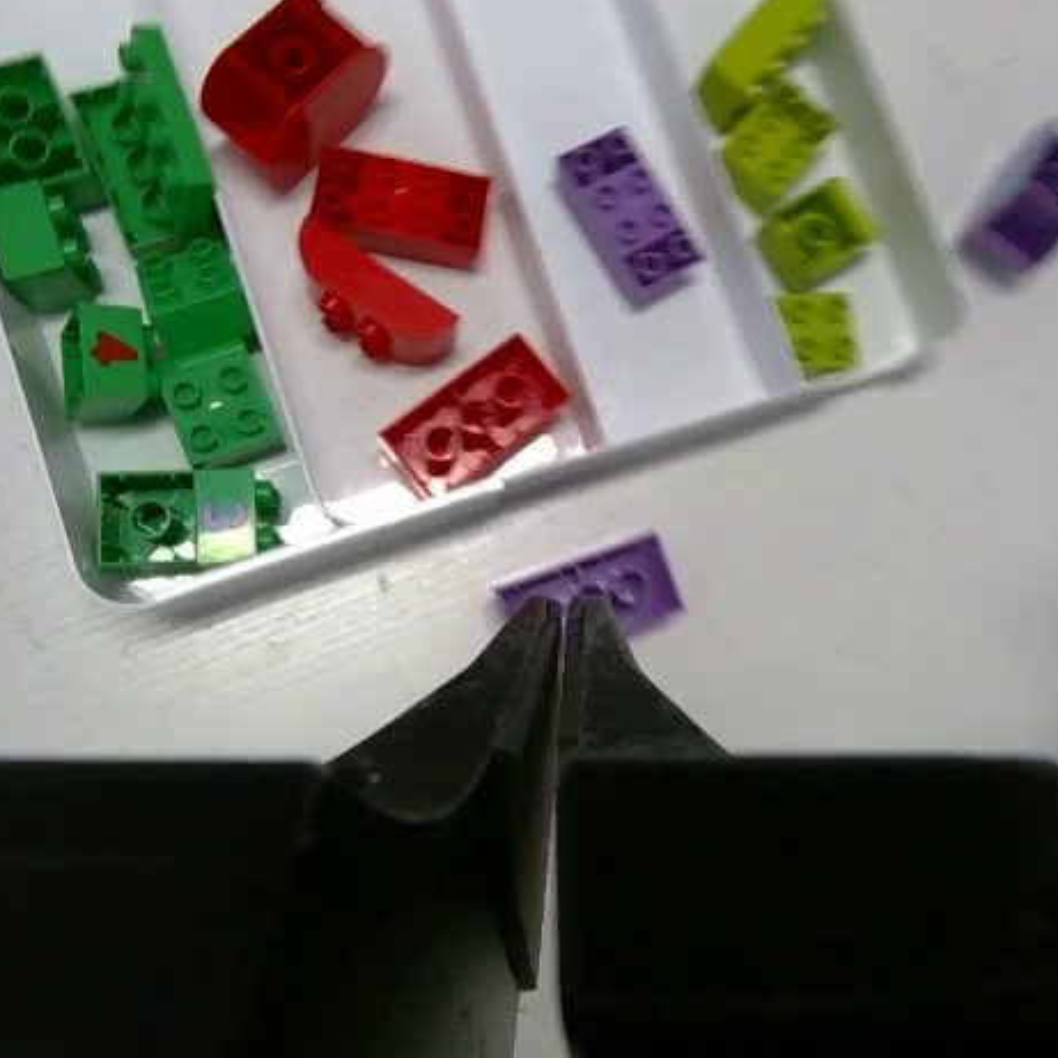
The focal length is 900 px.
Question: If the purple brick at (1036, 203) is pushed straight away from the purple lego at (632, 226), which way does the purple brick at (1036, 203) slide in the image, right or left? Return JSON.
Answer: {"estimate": "right"}

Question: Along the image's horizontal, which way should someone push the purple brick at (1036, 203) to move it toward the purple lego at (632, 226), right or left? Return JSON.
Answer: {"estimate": "left"}

